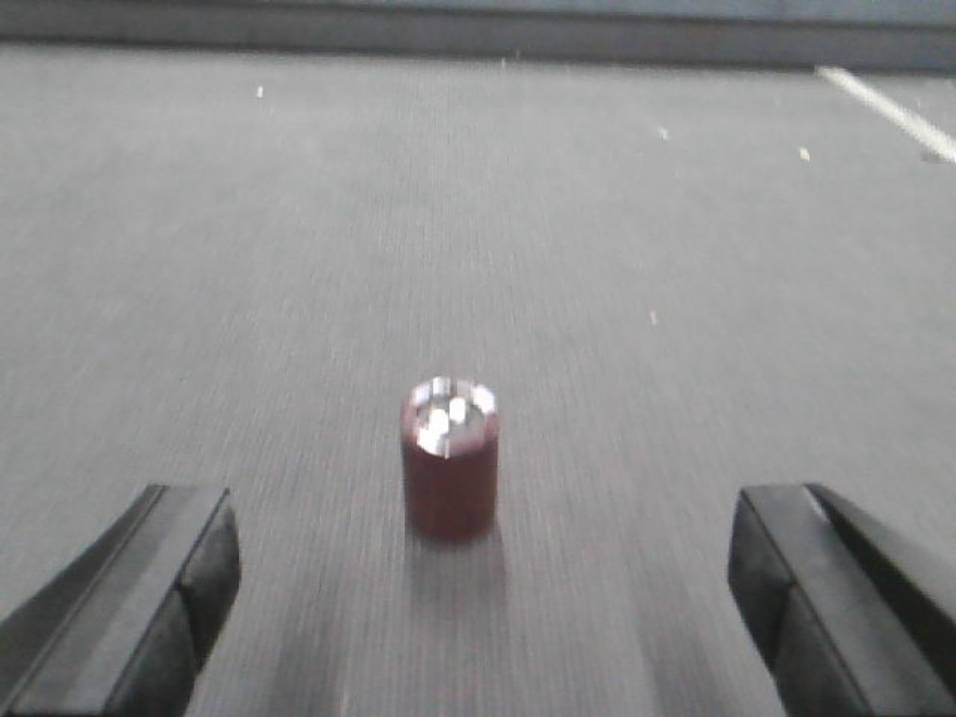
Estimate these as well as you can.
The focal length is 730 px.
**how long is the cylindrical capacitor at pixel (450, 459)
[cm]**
I'd put the cylindrical capacitor at pixel (450, 459) at 5.3 centimeters.

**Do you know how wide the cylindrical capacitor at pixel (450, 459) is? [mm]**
Close to 28 millimeters.

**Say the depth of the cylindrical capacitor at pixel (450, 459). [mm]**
211 millimeters, roughly.

